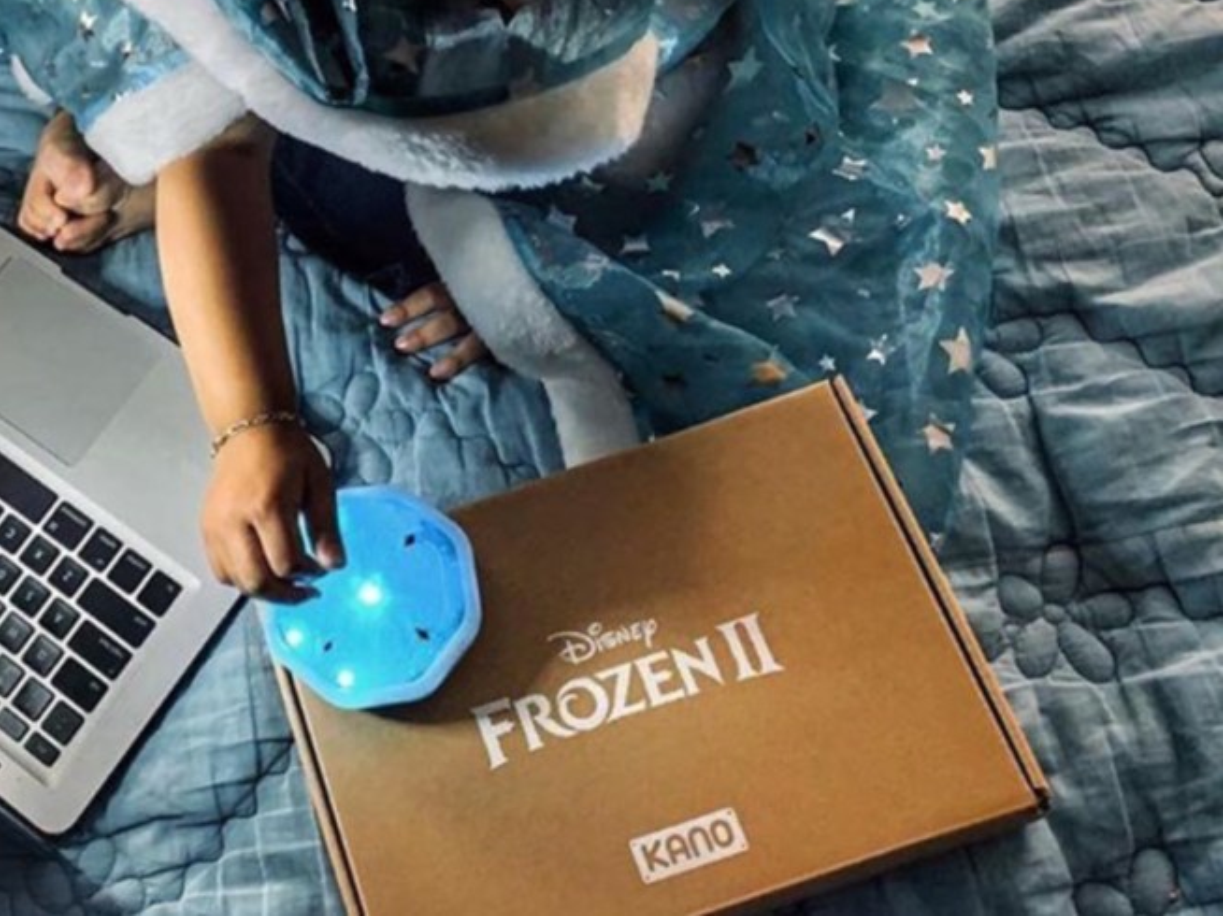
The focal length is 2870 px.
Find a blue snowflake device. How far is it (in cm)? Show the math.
Location: (382, 606)
Endpoints: (326, 700), (440, 515)
Size in pixels = √((440 - 326)² + (700 - 515)²) = 217 px
Real size ≈ 10.5 cm
Depth = focal length × real size / size in pixels = 2870 × 10.5 / 217 = 138.9 cm
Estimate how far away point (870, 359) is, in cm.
152.3
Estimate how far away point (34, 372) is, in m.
1.549
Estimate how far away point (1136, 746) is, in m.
1.431
